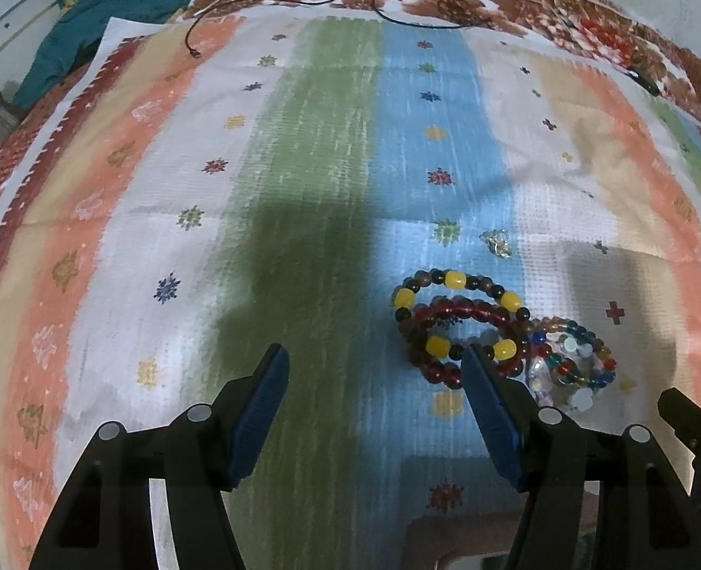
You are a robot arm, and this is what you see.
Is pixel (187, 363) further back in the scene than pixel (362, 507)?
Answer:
Yes.
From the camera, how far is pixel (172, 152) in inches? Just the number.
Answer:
10.3
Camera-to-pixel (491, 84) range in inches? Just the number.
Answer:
12.3
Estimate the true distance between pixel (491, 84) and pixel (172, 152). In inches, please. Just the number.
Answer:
14.0
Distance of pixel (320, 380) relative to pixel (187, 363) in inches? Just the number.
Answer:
3.3
